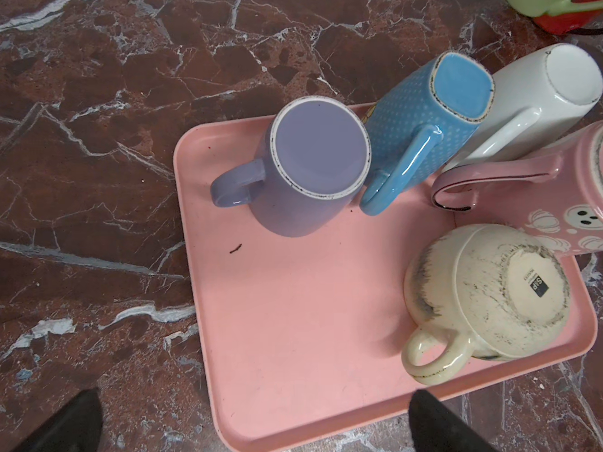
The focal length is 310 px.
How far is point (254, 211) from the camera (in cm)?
27.8
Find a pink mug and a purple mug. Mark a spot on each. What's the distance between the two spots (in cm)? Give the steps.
Pink mug: at (596, 192), depth ≈ 20.1 cm
Purple mug: at (303, 175), depth ≈ 20.6 cm
Gap in the image plane ≈ 19.3 cm
Depth gap = 20.6 − 20.1 = 0.5 cm
Straight-line distance = √(gap in the image plane² + depth gap²) = √(19.3² + 0.5²) = 19.3 cm
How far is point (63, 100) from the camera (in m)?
0.29
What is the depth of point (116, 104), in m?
0.29
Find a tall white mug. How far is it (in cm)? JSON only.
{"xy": [551, 85], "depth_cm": 23.1}
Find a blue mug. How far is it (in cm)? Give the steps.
Position in the image: (421, 122)
Edge pixels: (385, 94), (444, 163)
Size in the image = √((444 − 385)² + (163 − 94)²) = 91 px
Real size ≈ 7.0 cm
Distance = focal length × real size / size in the image = 310 × 7.0 / 91 = 23.8 cm
